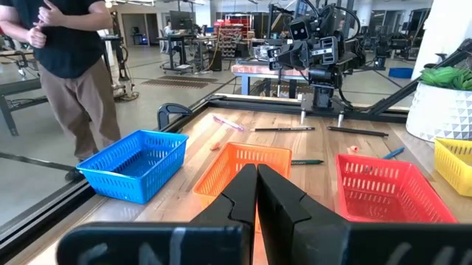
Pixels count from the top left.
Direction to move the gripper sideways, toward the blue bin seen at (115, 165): left.
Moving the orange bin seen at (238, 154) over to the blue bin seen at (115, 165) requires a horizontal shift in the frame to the left.
